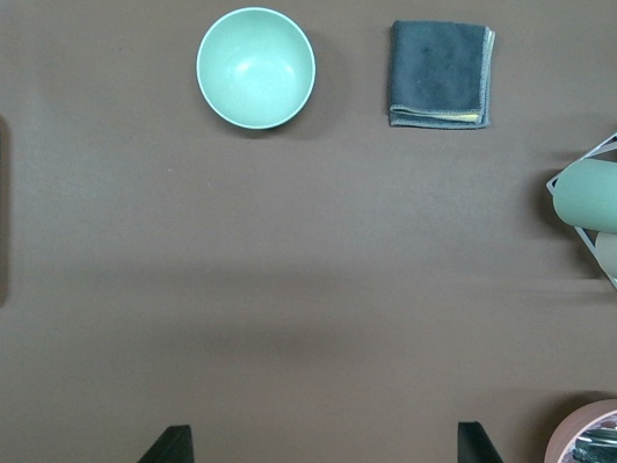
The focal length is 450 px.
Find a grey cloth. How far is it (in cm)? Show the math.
Position in the image: (440, 72)
Edges: (436, 127), (443, 22)
Apparent size = sqrt((443 - 436)**2 + (127 - 22)**2) = 105 px
True size ~ 12.3 cm
Depth = focal length * true size / apparent size = 450 * 12.3 / 105 = 52.7 cm
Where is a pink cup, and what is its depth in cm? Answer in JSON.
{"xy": [561, 443], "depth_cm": 52.3}
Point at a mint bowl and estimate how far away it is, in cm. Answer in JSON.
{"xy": [254, 67], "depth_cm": 54.4}
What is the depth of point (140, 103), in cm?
56.2
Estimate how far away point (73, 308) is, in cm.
58.8
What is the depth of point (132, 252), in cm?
58.0
